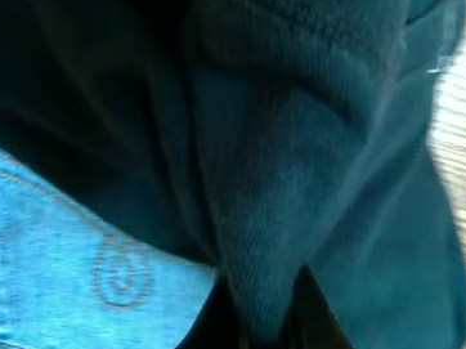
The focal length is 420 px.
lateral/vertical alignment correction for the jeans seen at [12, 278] left by 10.3 cm and down by 5.7 cm
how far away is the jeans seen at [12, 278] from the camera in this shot 16.8 cm
